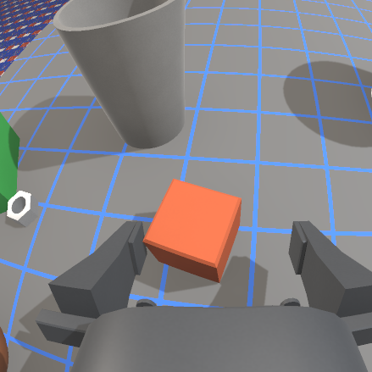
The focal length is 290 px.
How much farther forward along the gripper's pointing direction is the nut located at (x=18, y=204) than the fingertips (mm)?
37 millimeters
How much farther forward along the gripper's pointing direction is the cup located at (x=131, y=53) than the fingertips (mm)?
26 millimeters
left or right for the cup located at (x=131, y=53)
left
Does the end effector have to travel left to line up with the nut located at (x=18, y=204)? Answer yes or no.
yes
